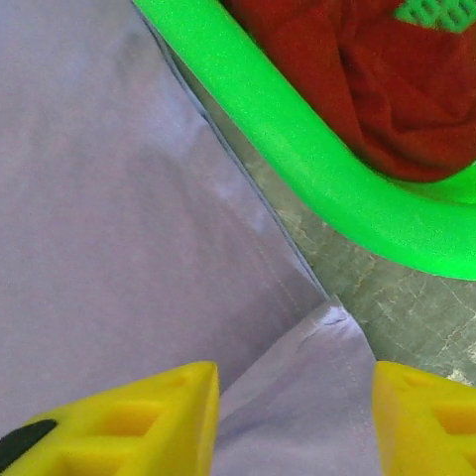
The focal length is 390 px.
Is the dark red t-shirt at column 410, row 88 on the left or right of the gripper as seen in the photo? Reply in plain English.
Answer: Relative to the gripper, the dark red t-shirt at column 410, row 88 is on the right.
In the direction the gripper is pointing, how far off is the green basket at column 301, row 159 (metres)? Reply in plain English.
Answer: In the gripper's forward direction, the gap from the tips to the green basket at column 301, row 159 measures 0.029 metres.
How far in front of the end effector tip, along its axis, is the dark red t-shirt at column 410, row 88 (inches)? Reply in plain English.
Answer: The fingertips would draw even with the dark red t-shirt at column 410, row 88 after a forward move of 4.2 inches.
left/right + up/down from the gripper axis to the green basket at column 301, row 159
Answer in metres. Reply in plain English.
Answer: The in-plane displacement from the gripper axis to the green basket at column 301, row 159 amounts to 0.001 metres right and 0.046 metres up.
